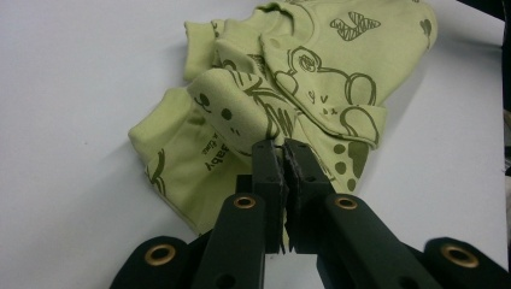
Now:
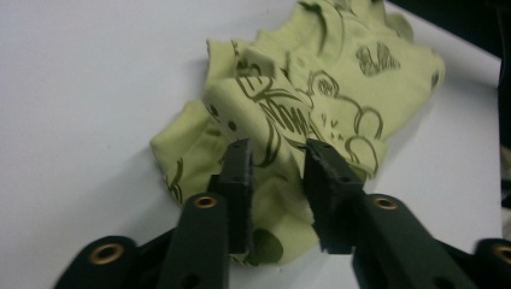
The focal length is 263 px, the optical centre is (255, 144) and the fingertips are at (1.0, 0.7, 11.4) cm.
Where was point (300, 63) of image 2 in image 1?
[275, 44]
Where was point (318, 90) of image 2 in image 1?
[300, 67]
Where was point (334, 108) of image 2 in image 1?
[321, 83]
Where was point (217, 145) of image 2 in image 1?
[201, 133]
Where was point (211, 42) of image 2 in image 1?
[189, 25]
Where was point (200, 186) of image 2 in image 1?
[184, 176]
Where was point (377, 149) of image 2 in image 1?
[375, 117]
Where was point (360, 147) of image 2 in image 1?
[357, 118]
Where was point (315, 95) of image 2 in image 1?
[297, 73]
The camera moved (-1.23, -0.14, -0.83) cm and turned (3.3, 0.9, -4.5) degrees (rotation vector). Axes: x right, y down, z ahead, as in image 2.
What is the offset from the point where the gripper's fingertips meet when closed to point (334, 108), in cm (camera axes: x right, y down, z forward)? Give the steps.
In image 1: (321, 83)
Lens distortion: small
Corrected for the turn = (321, 83) rotated by (-3.3, -0.9, 4.5) degrees = (320, 104)
Disparity in x = 320 - 334 = -14 px
Pixels from centre = 320 - 255 = 65 px
Depth = (focal length * move right - pixels from centre * move ahead) / disparity = (263 * (-1.23) - 65 * (-0.83)) / (-14) = (-323.49 - (-53.95)) / (-14) = -269.54 / (-14) = 19.3 cm
Right of the camera = (x - centre x) * depth / focal length = (334 - 255) * 19.3 / 263 = 5.8 cm
Down from the camera = (y - centre y) * depth / focal length = (108 - 144) * 19.3 / 263 = -2.6 cm
From the fingertips = (right, down, depth) - fingertips = (5.8, -2.6, 19.3) - (1.0, 0.7, 11.4) = (4.8, -3.3, 7.9) cm
If I closed now, would that point be between the fingertips? no
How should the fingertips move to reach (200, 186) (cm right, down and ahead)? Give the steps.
In image 1: (184, 176)
Lens distortion: small
Corrected for the turn = (184, 176) rotated by (-3.3, -0.9, 4.5) degrees = (176, 186)
Disparity in x = 176 - 200 = -24 px
Pixels from centre = 176 - 255 = -79 px
Depth = (focal length * move right - pixels from centre * move ahead) / disparity = (263 * (-1.23) - (-79) * (-0.83)) / (-24) = (-323.49 - 65.57) / (-24) = -389.06 / (-24) = 16.2 cm
Right of the camera = (x - centre x) * depth / focal length = (200 - 255) * 16.2 / 263 = -3.4 cm
Down from the camera = (y - centre y) * depth / focal length = (186 - 144) * 16.2 / 263 = 2.6 cm
From the fingertips = (right, down, depth) - fingertips = (-3.4, 2.6, 16.2) - (1.0, 0.7, 11.4) = (-4.4, 1.9, 4.8) cm
If I closed now, would that point be between the fingertips? no
